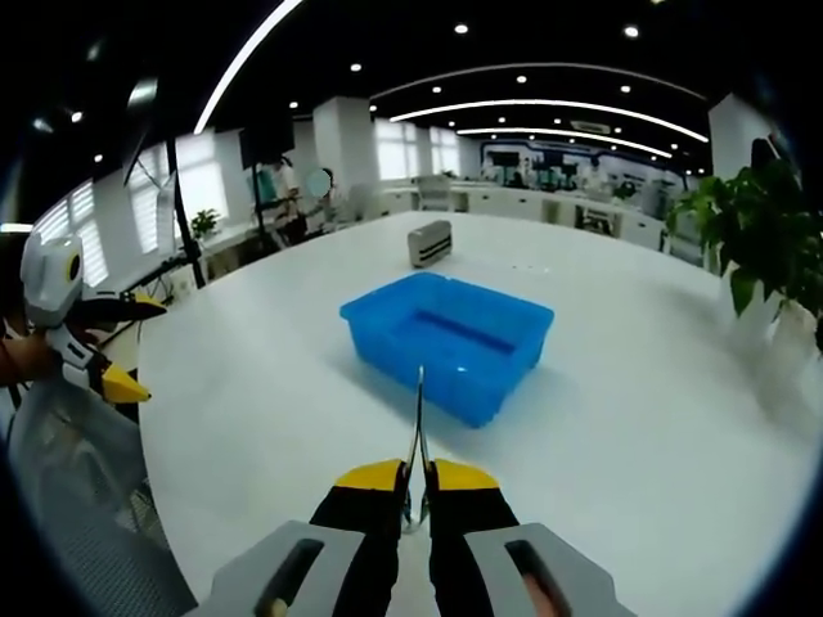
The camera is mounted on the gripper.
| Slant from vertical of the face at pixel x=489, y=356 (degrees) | 88 |
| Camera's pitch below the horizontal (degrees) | 28 |
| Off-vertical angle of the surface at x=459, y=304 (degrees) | 9 |
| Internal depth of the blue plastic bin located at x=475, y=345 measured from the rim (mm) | 49 |
